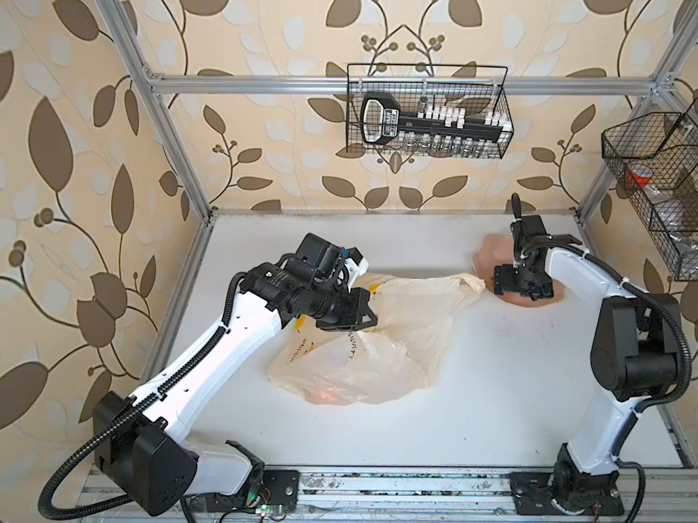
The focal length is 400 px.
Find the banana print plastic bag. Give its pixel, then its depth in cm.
(390, 359), 71.9 cm
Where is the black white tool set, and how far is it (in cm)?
(416, 129), 85.4 cm
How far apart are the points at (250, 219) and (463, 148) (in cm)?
68.2
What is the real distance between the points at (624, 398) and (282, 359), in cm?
62.7
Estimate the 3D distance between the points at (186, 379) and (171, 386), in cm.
1.6
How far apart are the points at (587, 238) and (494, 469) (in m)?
0.770
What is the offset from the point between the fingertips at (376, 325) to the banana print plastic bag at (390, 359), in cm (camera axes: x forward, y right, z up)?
-2.1, 2.6, -5.8
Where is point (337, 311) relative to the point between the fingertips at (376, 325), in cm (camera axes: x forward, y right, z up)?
-9.7, -6.4, 4.1
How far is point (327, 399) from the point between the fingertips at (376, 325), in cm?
20.2
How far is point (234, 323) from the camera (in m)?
0.496
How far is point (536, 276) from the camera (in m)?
0.778
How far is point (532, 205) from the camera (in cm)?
124.7
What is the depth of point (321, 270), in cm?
60.5
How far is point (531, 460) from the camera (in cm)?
80.1
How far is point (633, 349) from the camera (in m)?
0.514
